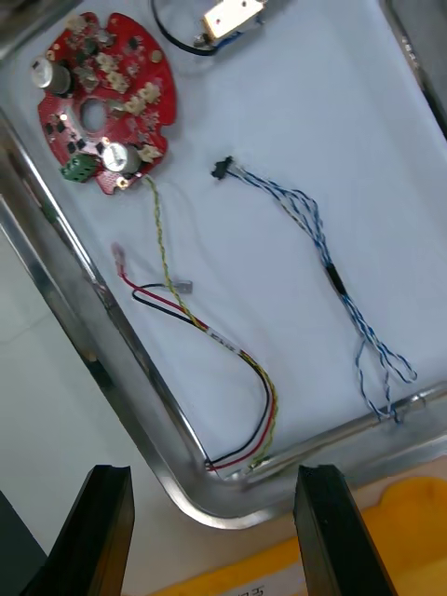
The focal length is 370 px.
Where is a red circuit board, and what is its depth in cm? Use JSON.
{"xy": [148, 60], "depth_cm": 19.4}
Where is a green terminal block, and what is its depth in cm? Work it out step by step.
Location: (83, 166)
Edges: (65, 179), (94, 157)
Size in the image = √((94 - 65)² + (179 - 157)²) = 36 px
Actual size ≈ 2.2 cm
Distance from the camera = focal length × actual size / size in the image = 370 × 2.2 / 36 = 22.6 cm
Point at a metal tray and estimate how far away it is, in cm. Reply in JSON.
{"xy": [39, 218], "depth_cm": 22.1}
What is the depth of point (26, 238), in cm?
21.0
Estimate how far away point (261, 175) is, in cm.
21.0
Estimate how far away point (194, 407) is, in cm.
24.5
